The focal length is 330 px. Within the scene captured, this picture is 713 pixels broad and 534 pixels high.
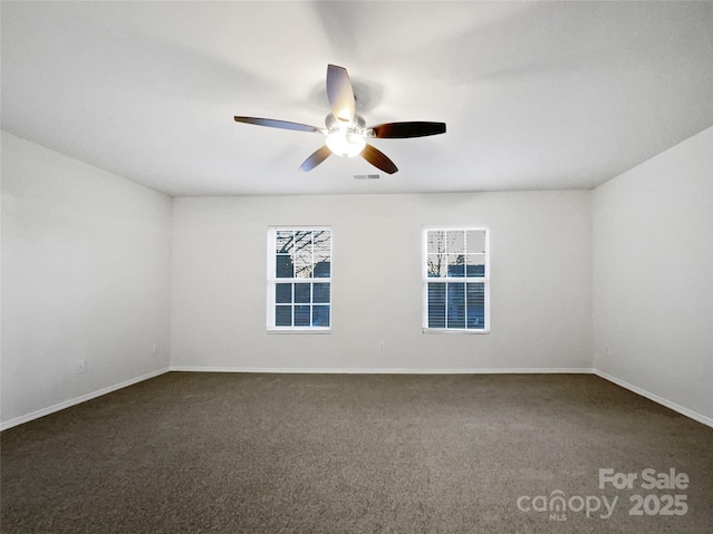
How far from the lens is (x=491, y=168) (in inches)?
141

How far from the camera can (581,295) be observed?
170 inches

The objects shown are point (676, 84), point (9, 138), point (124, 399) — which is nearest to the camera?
point (676, 84)

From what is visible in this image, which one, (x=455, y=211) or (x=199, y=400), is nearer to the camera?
(x=199, y=400)

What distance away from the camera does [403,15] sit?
153 cm

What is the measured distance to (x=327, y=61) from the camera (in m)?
1.84

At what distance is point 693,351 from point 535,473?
2098 mm

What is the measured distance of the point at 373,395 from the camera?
3.55 meters

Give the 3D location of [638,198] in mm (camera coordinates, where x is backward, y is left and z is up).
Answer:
(-3510, -3044, 735)

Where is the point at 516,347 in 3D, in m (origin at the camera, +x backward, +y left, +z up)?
(-4.37, -2.14, -1.08)

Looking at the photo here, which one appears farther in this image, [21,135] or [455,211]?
[455,211]

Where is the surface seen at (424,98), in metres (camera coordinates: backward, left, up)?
(-2.20, -0.46, 1.14)

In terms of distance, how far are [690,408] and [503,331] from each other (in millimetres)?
1827

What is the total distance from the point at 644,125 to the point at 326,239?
3514mm

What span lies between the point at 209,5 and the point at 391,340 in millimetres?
3877

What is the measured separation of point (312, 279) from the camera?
15.3 feet

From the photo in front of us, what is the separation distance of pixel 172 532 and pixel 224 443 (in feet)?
2.90

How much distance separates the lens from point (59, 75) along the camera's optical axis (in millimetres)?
1970

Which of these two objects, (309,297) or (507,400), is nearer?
(507,400)

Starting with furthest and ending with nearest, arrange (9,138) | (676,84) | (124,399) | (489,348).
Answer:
1. (489,348)
2. (124,399)
3. (9,138)
4. (676,84)

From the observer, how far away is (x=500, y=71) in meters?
1.93

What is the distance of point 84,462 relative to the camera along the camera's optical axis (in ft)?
7.12

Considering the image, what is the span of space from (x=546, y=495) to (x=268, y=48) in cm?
289
